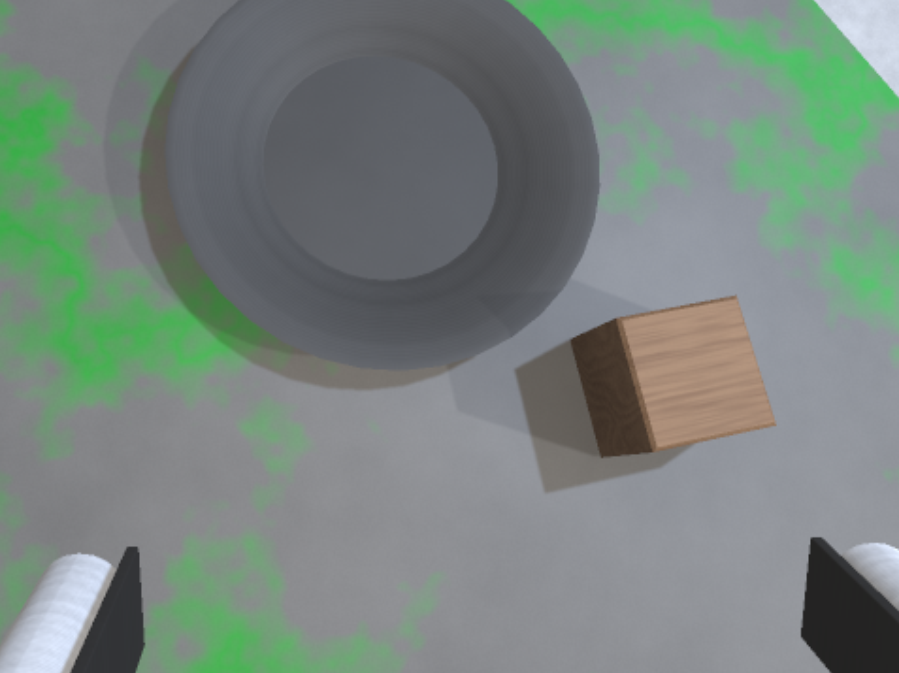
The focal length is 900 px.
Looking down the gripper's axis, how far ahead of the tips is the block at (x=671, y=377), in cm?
Looks like 16.3 centimeters.

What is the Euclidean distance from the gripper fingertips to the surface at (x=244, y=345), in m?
Approximately 0.202 meters.

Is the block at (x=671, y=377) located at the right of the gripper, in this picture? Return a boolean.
True

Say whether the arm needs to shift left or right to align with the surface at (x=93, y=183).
Confirmed: left.

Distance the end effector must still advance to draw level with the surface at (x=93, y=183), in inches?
Estimated 8.4 inches.

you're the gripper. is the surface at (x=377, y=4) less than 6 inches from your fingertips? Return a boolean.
False

